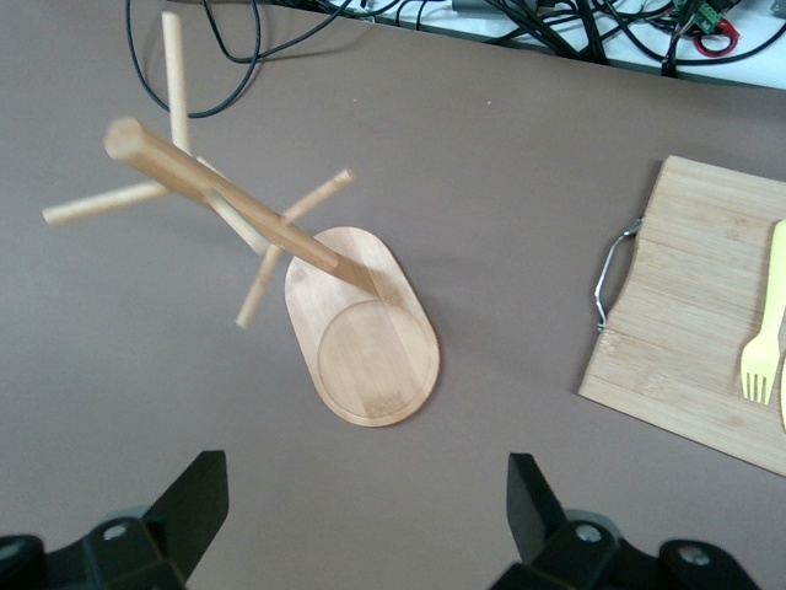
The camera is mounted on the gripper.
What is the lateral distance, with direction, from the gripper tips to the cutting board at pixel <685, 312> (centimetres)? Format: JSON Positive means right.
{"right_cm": 26.4}
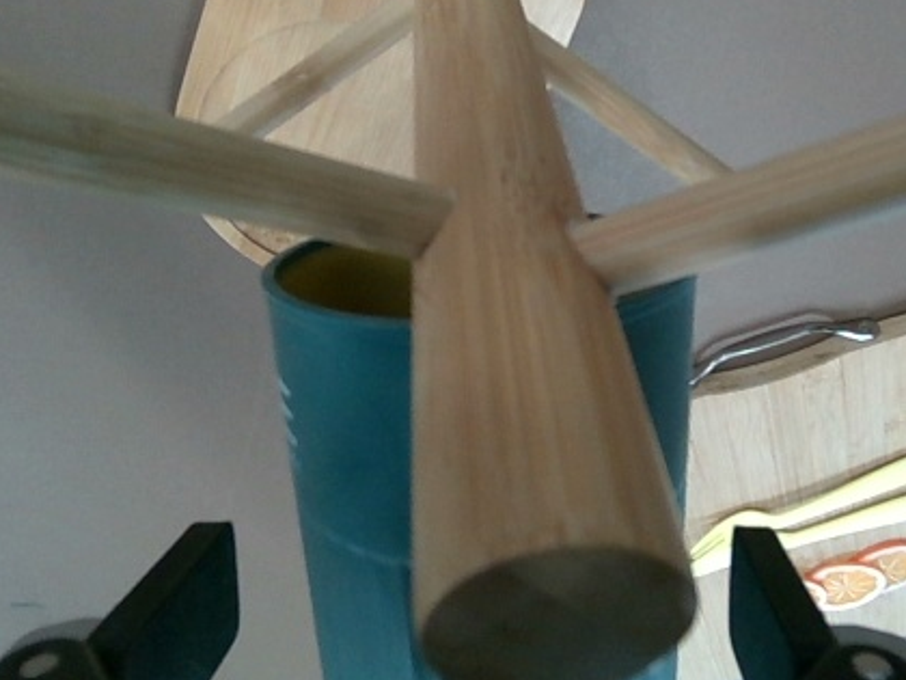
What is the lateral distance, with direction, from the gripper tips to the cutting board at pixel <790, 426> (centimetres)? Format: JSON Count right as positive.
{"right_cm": 15.6}
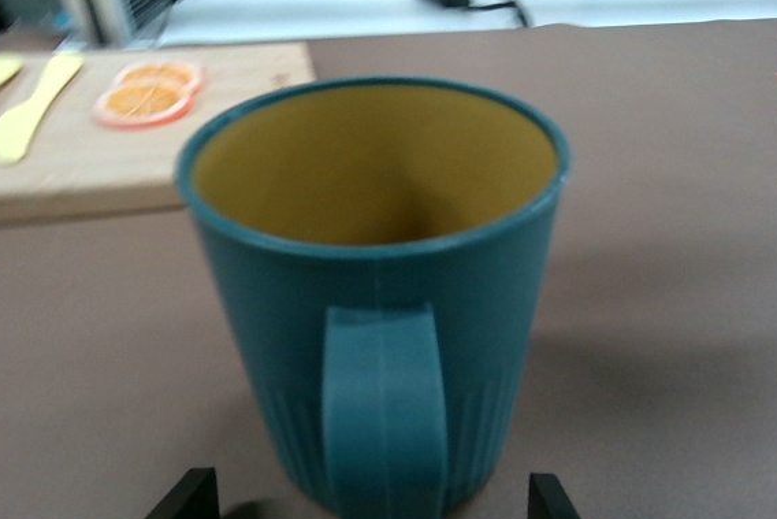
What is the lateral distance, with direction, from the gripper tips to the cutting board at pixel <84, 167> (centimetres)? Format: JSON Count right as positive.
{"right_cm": -15.7}
